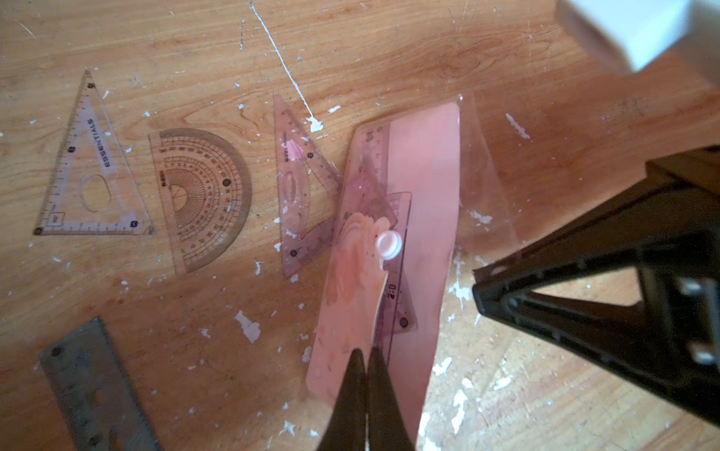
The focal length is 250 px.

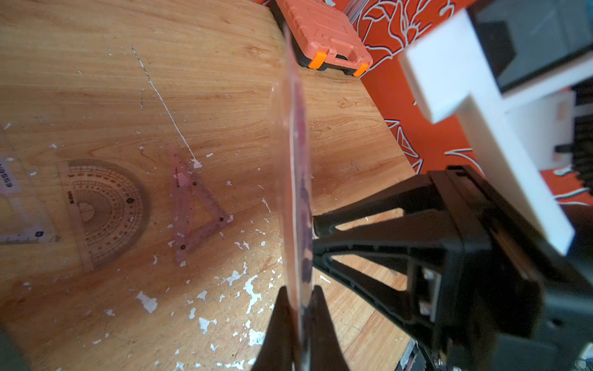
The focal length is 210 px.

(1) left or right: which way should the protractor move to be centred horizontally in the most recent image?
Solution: right
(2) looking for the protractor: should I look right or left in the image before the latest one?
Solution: left
